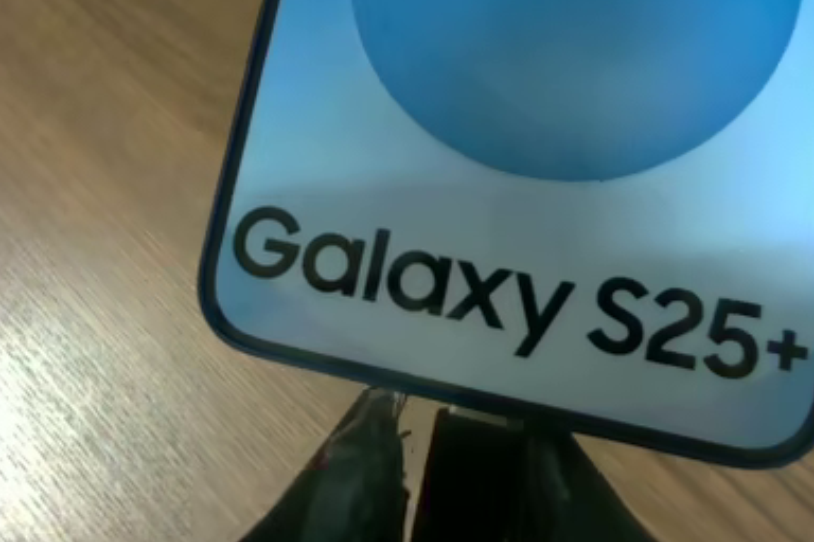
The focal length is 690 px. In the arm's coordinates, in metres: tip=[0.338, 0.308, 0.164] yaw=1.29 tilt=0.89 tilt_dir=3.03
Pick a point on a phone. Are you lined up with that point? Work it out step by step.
Phone: at (550, 111)
Going straight down, the gripper lands at: (456, 424)
Gap right in the picture ≈ 0.017 m
Gap up in the picture ≈ 0.032 m
Picture right, in the arm's axes = (cos(yaw), sin(yaw)) = (cos(1.29), sin(1.29)) = (0.277, 0.961)
Picture up, in the arm's axes = (-sin(yaw), cos(yaw)) = (-0.961, 0.277)
Move = gap right × picture right + gap up × picture up = 0.017 × (0.277, 0.961) + 0.032 × (-0.961, 0.277) = (-0.026, 0.025) m
New position = tip + move = (0.338, 0.308) + (-0.026, 0.025) = (0.312, 0.333) m
Length of the move = √((-0.026)² + 0.025²) = 0.036 m
Lined up (within 0.02 m)? 0.036 ≥ 0.02, so no
